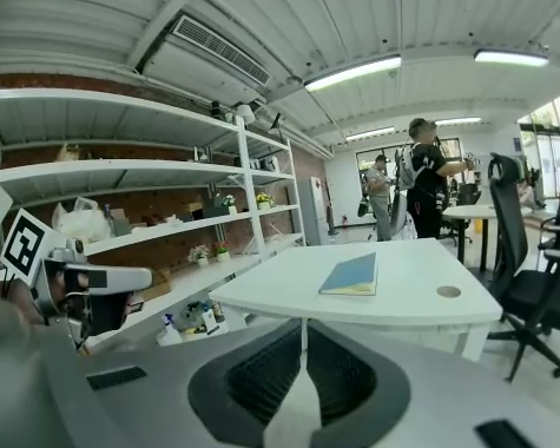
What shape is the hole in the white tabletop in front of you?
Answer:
The hole in the tabletop looks round.
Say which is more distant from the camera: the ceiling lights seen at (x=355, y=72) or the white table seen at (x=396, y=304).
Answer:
The ceiling lights is the farther one.
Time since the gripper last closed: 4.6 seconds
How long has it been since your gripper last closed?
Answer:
4.6 seconds
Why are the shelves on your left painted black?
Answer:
The shelves on the left are actually white, not black.
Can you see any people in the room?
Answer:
Yes, there are people.
